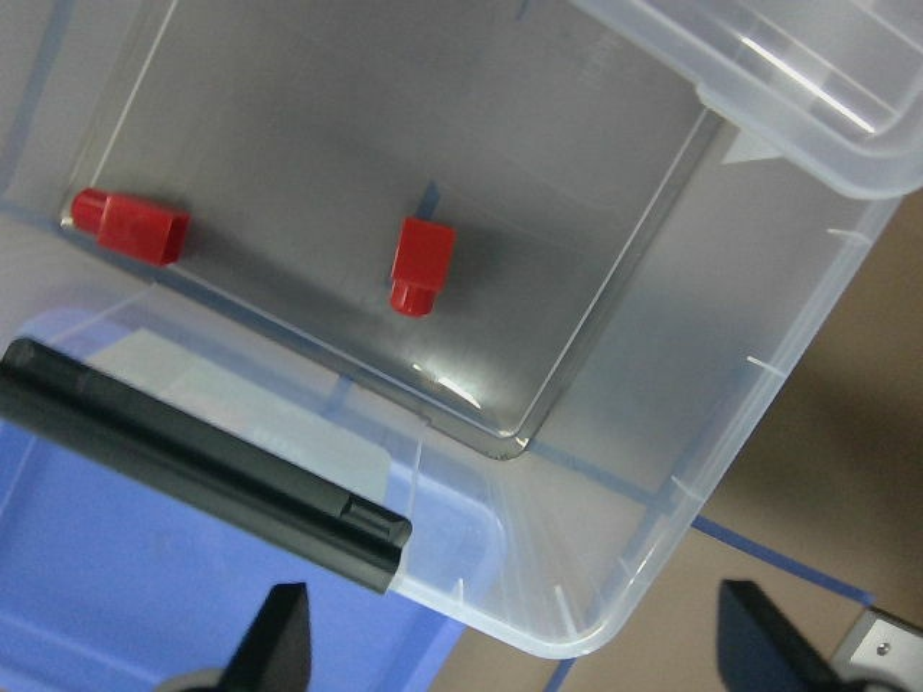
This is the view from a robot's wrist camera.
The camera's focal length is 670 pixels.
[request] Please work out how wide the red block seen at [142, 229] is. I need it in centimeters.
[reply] 3.2cm
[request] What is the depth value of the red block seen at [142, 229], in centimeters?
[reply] 37.7cm
